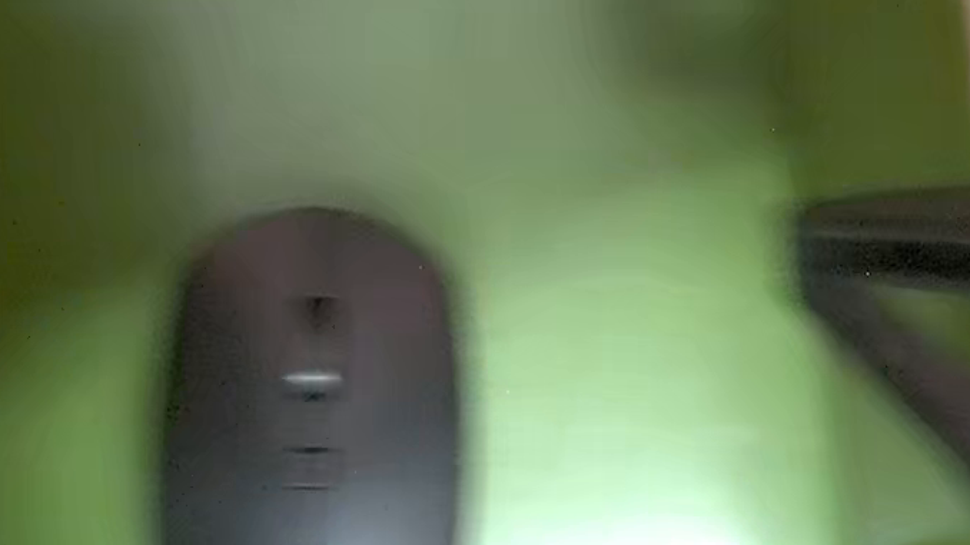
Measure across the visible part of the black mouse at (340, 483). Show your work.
Real size ≈ 5.8 cm
Edge pixels: (160, 483), (459, 483)
Apparent size = 459 − 160 = 299 px
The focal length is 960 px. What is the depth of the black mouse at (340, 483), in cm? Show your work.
Depth = focal length × real size / apparent size = 960 × 5.8 / 299 = 18.6 cm
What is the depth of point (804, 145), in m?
0.193
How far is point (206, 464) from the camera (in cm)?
18.4
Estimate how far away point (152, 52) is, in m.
0.188
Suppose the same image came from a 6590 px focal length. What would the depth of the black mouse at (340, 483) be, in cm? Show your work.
Depth = focal length × real size / apparent size = 6590 × 5.8 / 299 = 127.8 cm
